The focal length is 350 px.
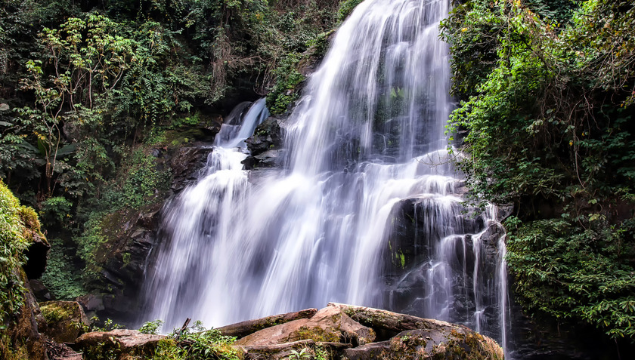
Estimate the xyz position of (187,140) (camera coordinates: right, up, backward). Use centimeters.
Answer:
(-543, 164, -1446)

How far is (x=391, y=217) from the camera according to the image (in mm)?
7914

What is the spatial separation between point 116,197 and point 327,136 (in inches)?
321

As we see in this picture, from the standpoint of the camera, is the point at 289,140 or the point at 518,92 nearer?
the point at 518,92

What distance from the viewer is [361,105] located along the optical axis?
479 inches

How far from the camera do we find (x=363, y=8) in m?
15.4

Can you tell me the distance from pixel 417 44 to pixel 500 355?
1105 centimetres

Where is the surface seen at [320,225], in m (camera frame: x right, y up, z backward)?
(0.07, -1.23, -9.41)

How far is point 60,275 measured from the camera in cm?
1166

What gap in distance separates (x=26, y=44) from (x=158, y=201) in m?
8.11

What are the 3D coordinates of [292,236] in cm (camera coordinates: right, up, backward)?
(-69, -156, -953)

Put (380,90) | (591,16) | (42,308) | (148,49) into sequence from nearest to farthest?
(42,308)
(591,16)
(380,90)
(148,49)

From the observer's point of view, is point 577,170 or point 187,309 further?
point 187,309

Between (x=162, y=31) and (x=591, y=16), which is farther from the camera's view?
(x=162, y=31)

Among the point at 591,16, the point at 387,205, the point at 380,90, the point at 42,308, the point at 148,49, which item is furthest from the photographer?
the point at 148,49

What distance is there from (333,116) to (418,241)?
250 inches

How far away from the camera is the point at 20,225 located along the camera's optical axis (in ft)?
9.71

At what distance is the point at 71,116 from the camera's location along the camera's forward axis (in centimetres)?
1196

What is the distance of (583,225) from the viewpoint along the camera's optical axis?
5.70 metres

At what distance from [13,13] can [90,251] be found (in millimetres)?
9809

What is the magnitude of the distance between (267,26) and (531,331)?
1585 cm

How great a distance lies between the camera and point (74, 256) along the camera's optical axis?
12.4m

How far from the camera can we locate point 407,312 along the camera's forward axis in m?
6.93
